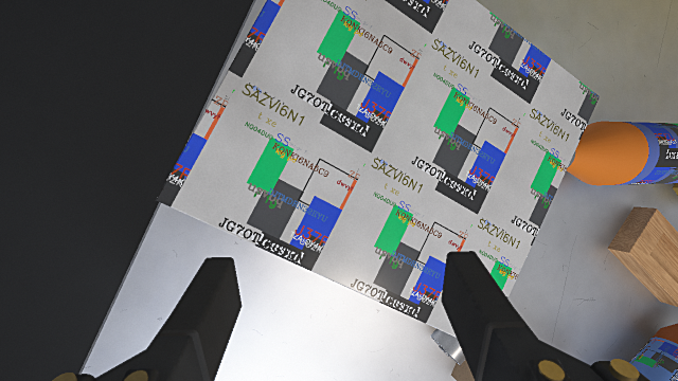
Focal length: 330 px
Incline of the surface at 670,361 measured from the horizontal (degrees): 69
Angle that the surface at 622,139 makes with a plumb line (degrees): 56
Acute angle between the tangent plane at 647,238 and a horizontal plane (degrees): 0
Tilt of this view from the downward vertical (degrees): 14
